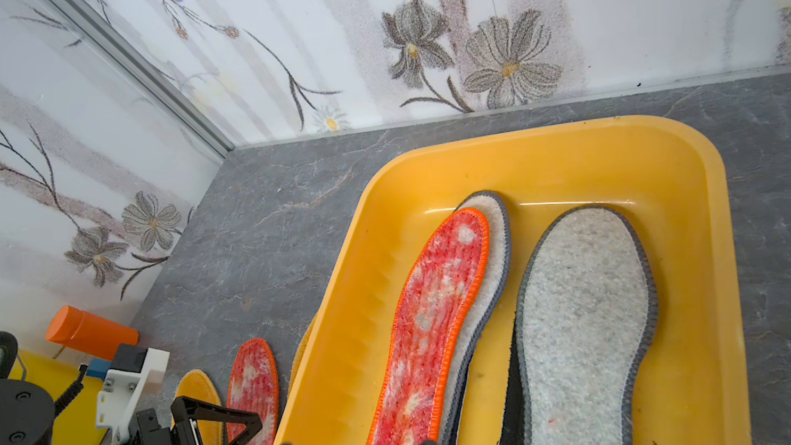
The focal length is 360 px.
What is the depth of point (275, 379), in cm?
39.2
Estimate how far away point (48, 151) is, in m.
0.59
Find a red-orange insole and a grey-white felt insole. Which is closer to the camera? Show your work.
Red-orange insole: pixel (444, 280), depth ~ 30.6 cm
Grey-white felt insole: pixel (585, 309), depth ~ 24.8 cm
Comparison: 24.8 < 30.6
Closer to the camera: grey-white felt insole
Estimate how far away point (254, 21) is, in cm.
48.4
